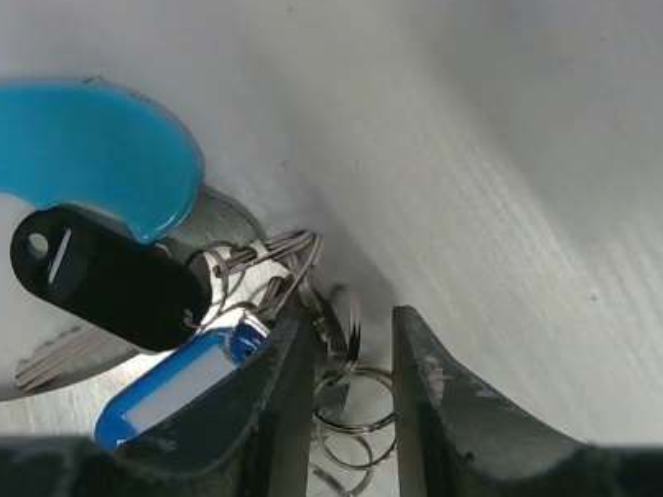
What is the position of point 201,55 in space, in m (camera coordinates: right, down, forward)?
(-0.028, -0.042, 0.141)

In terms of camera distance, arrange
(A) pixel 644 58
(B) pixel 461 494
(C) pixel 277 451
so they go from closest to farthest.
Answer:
(B) pixel 461 494, (C) pixel 277 451, (A) pixel 644 58

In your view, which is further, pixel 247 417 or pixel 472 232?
pixel 472 232

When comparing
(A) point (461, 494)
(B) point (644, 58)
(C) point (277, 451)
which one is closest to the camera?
(A) point (461, 494)

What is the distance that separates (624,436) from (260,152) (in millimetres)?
113

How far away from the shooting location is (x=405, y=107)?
5.55 inches

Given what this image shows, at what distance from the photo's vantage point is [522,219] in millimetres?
145

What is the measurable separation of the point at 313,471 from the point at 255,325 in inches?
1.68

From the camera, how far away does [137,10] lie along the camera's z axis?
13.9 cm

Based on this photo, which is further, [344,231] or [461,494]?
[344,231]

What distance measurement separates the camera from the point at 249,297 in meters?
0.15

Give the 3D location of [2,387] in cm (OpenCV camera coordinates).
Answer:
(-8.1, 3.4, 16.2)

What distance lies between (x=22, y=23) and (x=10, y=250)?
0.05 meters

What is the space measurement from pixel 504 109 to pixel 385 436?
84 millimetres

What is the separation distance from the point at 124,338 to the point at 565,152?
0.11 m

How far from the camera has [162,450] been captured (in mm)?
74

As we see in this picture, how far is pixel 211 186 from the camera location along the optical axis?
0.485ft

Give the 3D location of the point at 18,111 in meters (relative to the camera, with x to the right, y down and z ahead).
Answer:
(-0.068, -0.030, 0.142)

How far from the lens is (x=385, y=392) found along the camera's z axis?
0.16 m

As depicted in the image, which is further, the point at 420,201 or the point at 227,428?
the point at 420,201

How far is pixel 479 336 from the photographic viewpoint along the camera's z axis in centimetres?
15.3

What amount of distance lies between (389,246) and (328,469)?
6.0 centimetres

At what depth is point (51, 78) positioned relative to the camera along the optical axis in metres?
0.14
